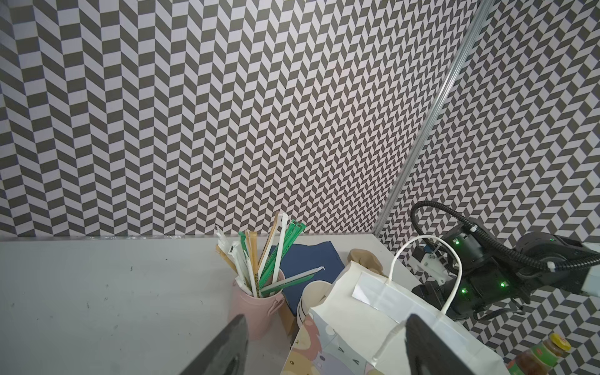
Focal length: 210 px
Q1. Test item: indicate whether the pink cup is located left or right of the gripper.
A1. Left.

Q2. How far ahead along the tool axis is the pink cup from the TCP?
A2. Approximately 20.2 cm.

